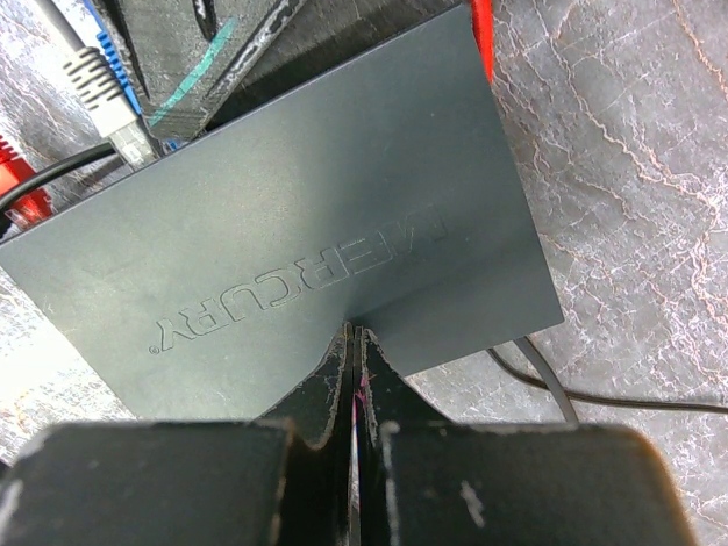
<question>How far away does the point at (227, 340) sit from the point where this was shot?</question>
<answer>15.1 cm, roughly.</answer>
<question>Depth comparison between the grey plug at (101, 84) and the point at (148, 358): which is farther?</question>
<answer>I think the point at (148, 358).</answer>
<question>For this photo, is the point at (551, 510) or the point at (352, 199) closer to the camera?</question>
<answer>The point at (551, 510), by the look of it.</answer>
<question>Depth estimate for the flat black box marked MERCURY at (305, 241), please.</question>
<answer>Roughly 13.6 cm from the viewpoint.</answer>
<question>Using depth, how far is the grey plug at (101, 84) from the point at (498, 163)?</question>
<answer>Straight line: 11.5 cm.</answer>
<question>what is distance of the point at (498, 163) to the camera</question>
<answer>Roughly 12.5 cm.</answer>
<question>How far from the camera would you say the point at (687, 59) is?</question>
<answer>It's 14.9 cm away.</answer>
